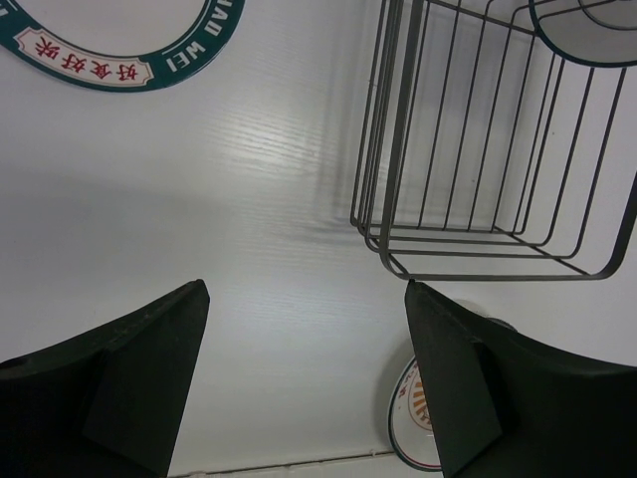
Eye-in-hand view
In which direction and by how much should the end effector translate sideways to align with the dark blue-green rimmed plate at (129, 50)? [mm]
If something is missing from the image, reply "n/a".
124 left
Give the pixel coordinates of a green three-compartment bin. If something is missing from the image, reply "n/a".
n/a
